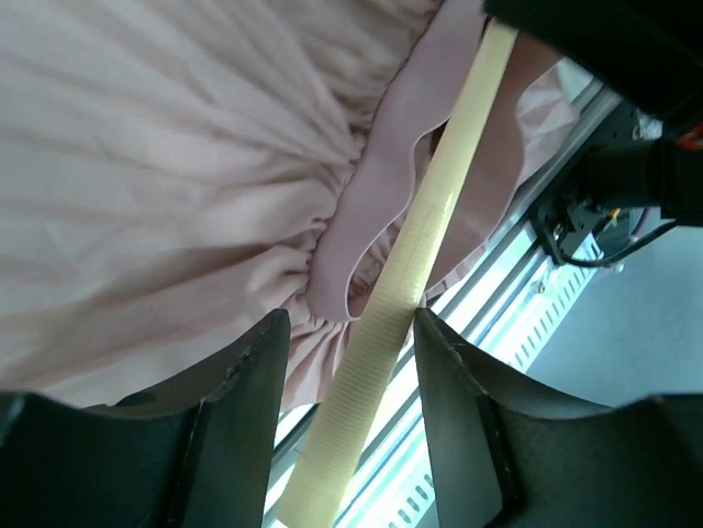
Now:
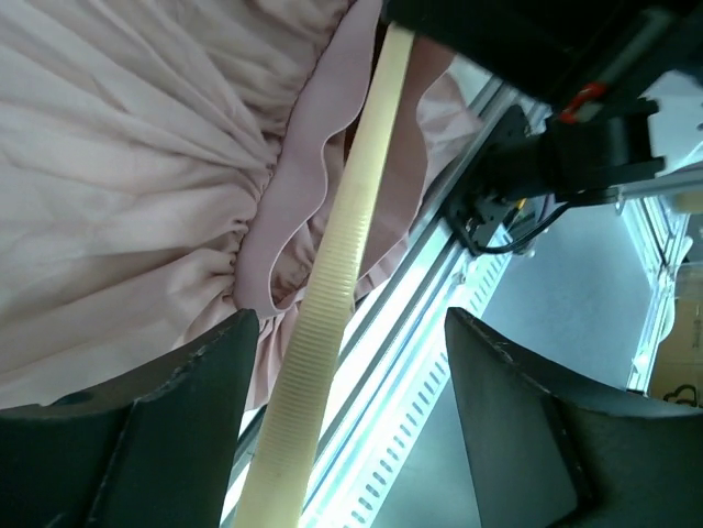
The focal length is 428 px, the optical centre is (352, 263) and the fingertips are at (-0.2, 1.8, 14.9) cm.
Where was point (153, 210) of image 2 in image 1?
[234, 205]
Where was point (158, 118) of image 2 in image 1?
[245, 109]
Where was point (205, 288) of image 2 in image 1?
[282, 286]
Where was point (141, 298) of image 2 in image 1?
[221, 293]
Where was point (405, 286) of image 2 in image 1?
[480, 290]
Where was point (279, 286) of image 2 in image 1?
[351, 283]
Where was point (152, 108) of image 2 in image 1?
[239, 99]
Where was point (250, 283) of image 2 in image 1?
[324, 283]
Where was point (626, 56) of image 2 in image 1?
out of view
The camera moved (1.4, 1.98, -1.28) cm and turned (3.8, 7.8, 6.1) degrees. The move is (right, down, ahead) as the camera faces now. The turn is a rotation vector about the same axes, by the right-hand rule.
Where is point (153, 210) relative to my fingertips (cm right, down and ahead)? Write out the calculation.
Match in image 1: (234, 205)
Lens distortion: small
With the camera's turn undone = (234, 205) rotated by (-3.8, -7.8, -6.1) degrees = (165, 248)
Shift in y = 248 - 210 = 38 px
Pixels from centre = 248 - 263 = -15 px
Depth = (focal length * move down - pixels from centre * move ahead) / shift = (428 * 1.98 - (-15) * (-1.28)) / 38 = (847.44 - 19.2) / 38 = 828.24 / 38 = 21.8 cm
Right of the camera = (x - centre x) * depth / focal length = (153 - 352) * 21.8 / 428 = -10.1 cm
Down from the camera = (y - centre y) * depth / focal length = (210 - 263) * 21.8 / 428 = -2.7 cm
From the fingertips = (right, down, depth) - fingertips = (-10.1, -2.7, 21.8) - (-0.2, 1.8, 14.9) = (-9.9, -4.5, 6.9) cm
Between the fingers? no
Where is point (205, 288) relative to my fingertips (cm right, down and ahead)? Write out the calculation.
Match in image 1: (282, 286)
Lens distortion: small
With the camera's turn undone = (282, 286) rotated by (-3.8, -7.8, -6.1) degrees = (224, 327)
Shift in y = 327 - 288 = 39 px
Pixels from centre = 327 - 263 = 64 px
Depth = (focal length * move down - pixels from centre * move ahead) / shift = (428 * 1.98 - 64 * (-1.28)) / 39 = (847.44 - (-81.92)) / 39 = 929.36 / 39 = 23.8 cm
Right of the camera = (x - centre x) * depth / focal length = (205 - 352) * 23.8 / 428 = -8.2 cm
Down from the camera = (y - centre y) * depth / focal length = (288 - 263) * 23.8 / 428 = 1.4 cm
From the fingertips = (right, down, depth) - fingertips = (-8.2, 1.4, 23.8) - (-0.2, 1.8, 14.9) = (-8.0, -0.4, 8.9) cm
Between the fingers? no
